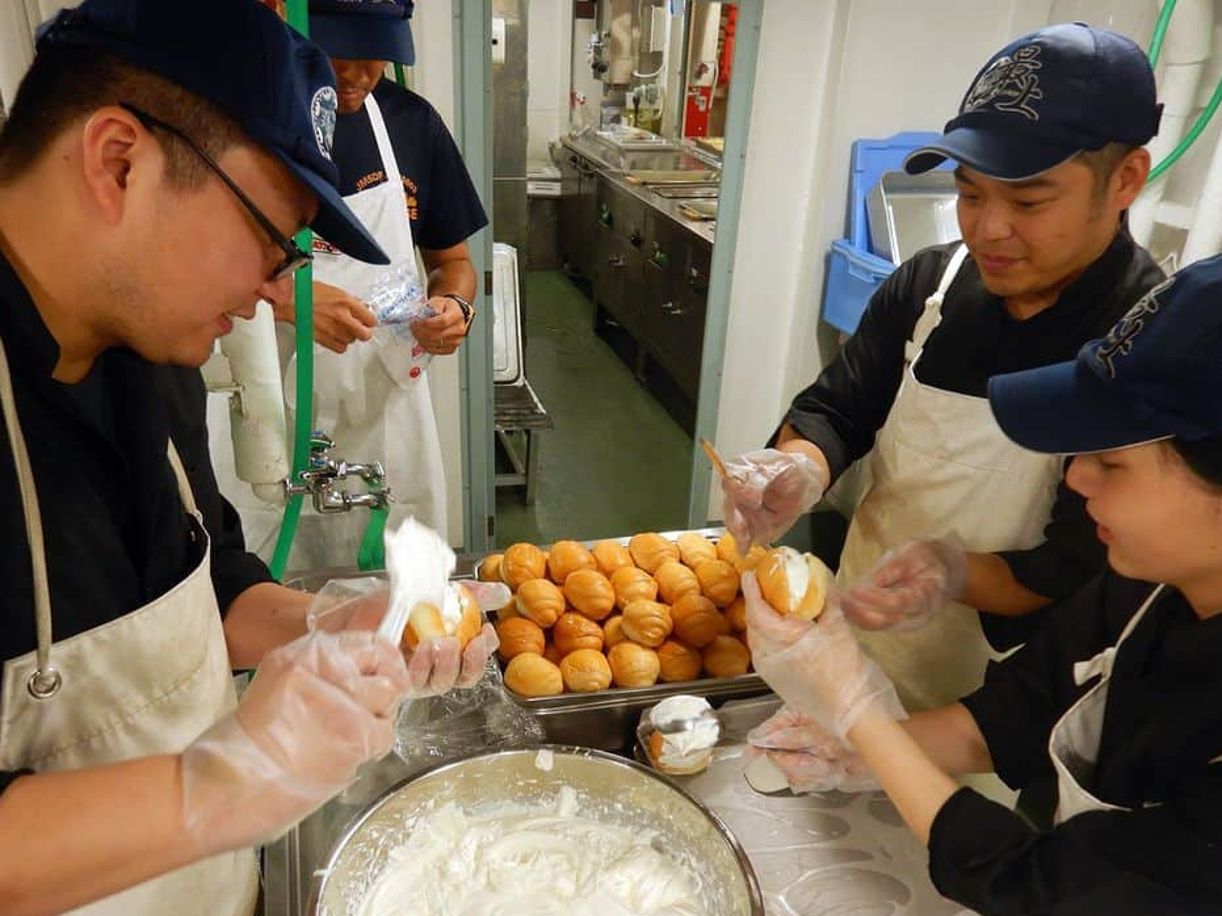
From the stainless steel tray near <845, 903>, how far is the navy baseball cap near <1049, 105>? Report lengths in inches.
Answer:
32.6 inches
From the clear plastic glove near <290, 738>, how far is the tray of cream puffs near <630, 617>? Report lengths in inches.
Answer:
25.0 inches
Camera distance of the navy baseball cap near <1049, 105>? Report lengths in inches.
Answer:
43.5 inches
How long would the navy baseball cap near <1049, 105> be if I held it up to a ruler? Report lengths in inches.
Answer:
10.7 inches
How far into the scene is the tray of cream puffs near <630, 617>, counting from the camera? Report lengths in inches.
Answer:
53.5 inches
